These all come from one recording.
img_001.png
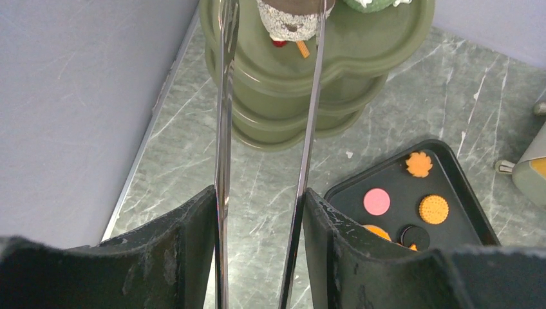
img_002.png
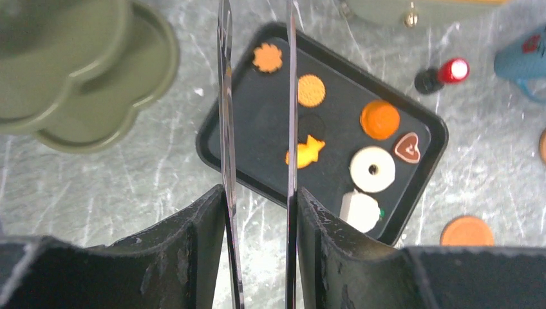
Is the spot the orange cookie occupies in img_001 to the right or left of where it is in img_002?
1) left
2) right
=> 2
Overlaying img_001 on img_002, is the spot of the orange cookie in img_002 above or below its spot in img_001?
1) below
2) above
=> 2
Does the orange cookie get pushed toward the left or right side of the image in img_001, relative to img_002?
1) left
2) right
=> 2
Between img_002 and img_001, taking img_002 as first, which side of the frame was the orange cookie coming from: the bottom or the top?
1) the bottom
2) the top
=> 2
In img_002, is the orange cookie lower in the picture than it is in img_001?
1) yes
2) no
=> 2
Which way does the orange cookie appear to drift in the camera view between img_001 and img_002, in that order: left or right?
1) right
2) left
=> 2
